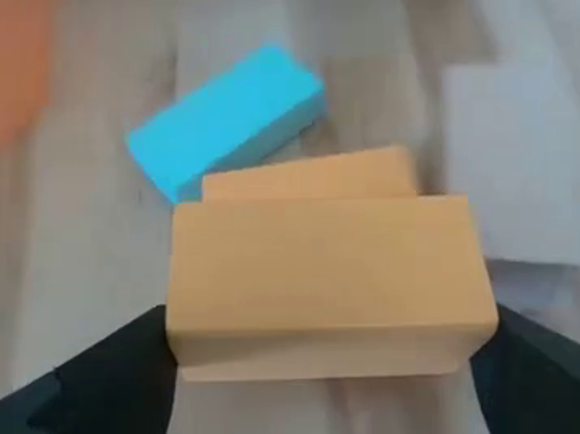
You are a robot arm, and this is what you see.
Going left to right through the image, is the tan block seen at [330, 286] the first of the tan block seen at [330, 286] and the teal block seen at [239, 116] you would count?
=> no
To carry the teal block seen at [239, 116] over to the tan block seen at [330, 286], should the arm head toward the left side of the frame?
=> no
